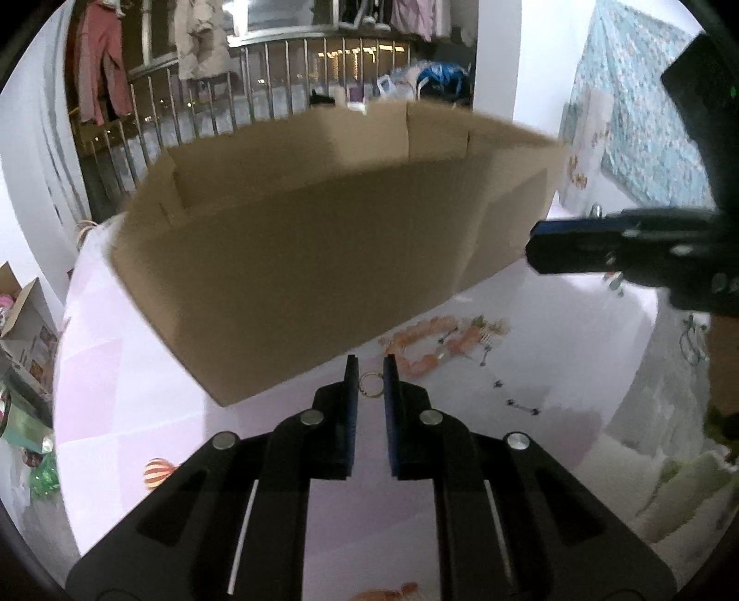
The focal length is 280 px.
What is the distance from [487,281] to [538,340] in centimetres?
6.7

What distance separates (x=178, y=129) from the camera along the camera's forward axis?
1.500 meters

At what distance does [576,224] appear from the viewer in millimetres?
96

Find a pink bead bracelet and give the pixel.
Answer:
[416,345]

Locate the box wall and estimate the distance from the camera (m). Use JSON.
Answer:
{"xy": [300, 259], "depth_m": 0.105}

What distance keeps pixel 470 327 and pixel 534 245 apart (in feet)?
0.296

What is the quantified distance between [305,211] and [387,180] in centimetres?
3.4

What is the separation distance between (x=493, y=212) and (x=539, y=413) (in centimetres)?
12.8

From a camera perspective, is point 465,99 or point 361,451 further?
point 465,99

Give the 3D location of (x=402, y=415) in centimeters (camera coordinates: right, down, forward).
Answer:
(0.9, 3.6, 8.0)

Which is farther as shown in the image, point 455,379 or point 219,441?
point 455,379

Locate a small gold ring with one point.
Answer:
[371, 385]

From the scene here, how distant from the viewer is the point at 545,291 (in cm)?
21.4

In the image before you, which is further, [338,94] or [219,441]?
[338,94]

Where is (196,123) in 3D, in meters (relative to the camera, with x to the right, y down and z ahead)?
(-1.320, -1.294, 1.553)

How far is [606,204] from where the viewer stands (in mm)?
1130

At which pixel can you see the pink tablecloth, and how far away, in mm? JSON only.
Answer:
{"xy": [139, 379], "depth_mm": 148}

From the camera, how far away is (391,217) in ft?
0.385

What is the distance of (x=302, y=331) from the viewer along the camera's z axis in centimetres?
13.5

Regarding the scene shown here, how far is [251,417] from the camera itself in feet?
0.456

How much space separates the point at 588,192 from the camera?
44.78 inches

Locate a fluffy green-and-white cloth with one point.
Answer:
[670, 486]
